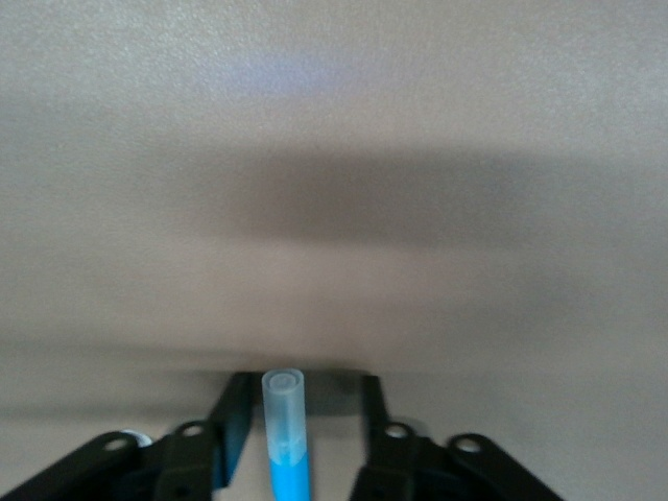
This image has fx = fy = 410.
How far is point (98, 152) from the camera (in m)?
0.125
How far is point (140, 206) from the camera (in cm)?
13.1
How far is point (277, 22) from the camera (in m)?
0.117
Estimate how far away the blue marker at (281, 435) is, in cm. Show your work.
True size: about 1.5 cm
Edge pixels: (267, 436), (306, 434)
Apparent size = sqrt((306 - 267)^2 + (436 - 434)^2) = 39 px
Depth = focal length * true size / apparent size = 410 * 1.5 / 39 = 15.8 cm
